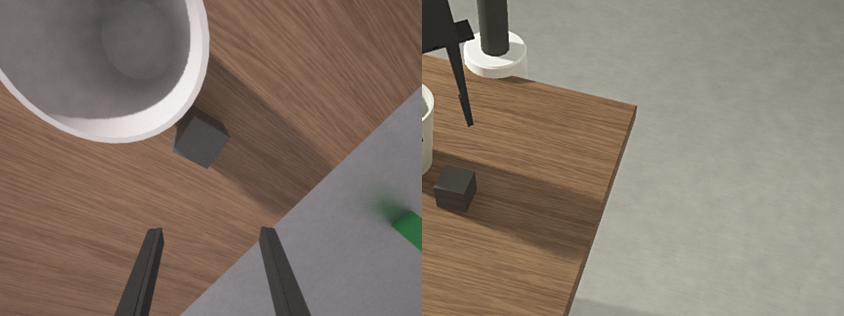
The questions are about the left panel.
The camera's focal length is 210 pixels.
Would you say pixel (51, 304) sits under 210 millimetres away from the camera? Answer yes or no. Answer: no
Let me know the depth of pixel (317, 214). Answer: About 1347 millimetres from the camera.
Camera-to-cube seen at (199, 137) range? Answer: Close to 180 millimetres.
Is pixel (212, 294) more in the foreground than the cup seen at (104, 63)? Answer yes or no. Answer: no
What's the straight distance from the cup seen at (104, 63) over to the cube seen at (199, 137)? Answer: That's roughly 92 millimetres.
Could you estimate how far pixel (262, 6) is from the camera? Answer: The depth is 174 millimetres.
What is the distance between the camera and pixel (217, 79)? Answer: I'd estimate 195 millimetres.
